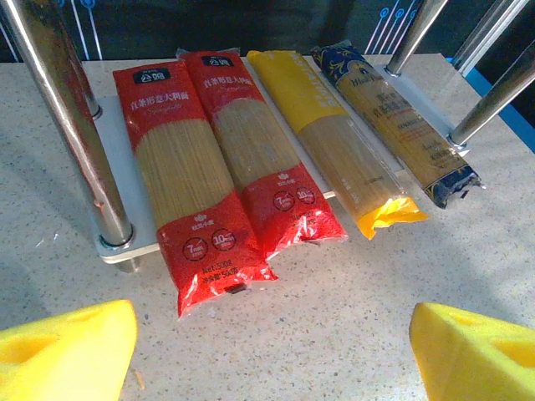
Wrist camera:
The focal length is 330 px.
Prompt: how much further does the gripper need to advance to be level with the red spaghetti pack at column 209, row 246
(in centimeters) Digits only.
Response: 15.4

Prompt: Determine the lateral and vertical displacement of the end effector required to align it with the silver shelf leg at column 517, row 78 in the end effector's frame. (in centimeters) Digits only. Positive means right and down.
Response: (+28.0, -2.9)

Prompt: lateral offset of the red spaghetti pack at column 209, row 246 from the end effector's fingertips. (in centimeters) Digits only. Positive means right.
Response: -5.2

Prompt: Work out how far the silver shelf leg at column 517, row 78 is from the camera's viewpoint. (in centimeters) Digits only.
Response: 37.0

